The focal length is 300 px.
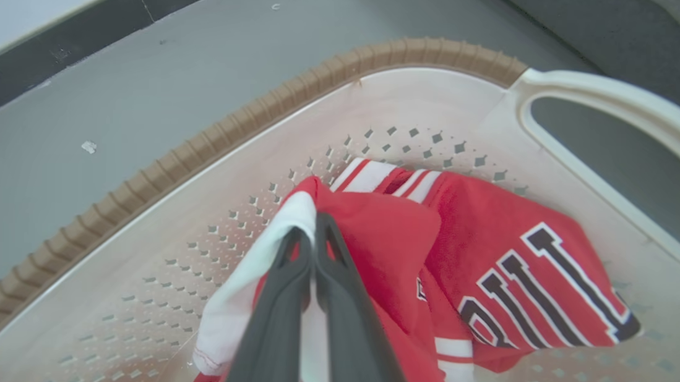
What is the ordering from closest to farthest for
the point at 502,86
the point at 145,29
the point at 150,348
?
the point at 502,86 < the point at 150,348 < the point at 145,29

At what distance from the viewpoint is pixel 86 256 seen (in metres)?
0.094

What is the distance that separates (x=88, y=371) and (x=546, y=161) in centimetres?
23.4

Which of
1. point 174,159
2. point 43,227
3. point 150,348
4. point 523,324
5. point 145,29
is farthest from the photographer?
point 145,29

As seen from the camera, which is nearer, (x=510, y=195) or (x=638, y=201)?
(x=510, y=195)

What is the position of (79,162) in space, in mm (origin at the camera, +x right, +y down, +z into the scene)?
(-240, -26, 257)

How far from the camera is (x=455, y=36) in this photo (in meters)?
0.339

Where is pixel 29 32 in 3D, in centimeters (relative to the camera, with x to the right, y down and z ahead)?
(-30.0, -15.3, 25.2)

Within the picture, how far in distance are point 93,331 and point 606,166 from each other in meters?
0.408

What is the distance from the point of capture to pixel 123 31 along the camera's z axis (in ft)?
1.003

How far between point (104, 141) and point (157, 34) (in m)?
0.139

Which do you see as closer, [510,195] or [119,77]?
[510,195]

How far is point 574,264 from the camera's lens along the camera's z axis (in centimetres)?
13.9

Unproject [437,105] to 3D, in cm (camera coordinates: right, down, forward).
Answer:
(4.7, -4.2, 14.8)

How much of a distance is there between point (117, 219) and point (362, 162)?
0.124 meters

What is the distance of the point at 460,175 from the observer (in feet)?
0.558

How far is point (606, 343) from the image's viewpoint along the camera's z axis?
129 mm

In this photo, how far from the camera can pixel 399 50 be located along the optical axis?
12.5cm

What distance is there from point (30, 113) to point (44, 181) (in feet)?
0.283

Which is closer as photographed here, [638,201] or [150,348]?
[150,348]

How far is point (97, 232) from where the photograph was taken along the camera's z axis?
0.306 feet

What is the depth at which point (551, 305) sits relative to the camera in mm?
142

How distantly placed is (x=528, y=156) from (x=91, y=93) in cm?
37.8
